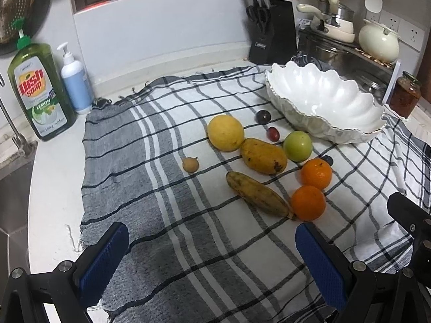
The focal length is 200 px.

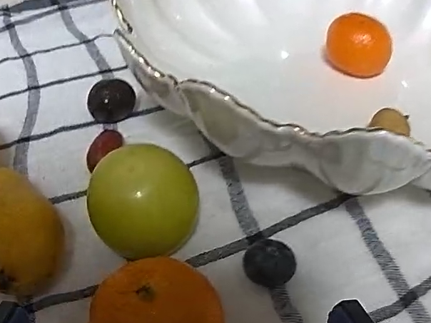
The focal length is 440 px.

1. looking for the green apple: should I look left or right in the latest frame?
Left
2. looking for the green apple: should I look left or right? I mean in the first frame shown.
Right
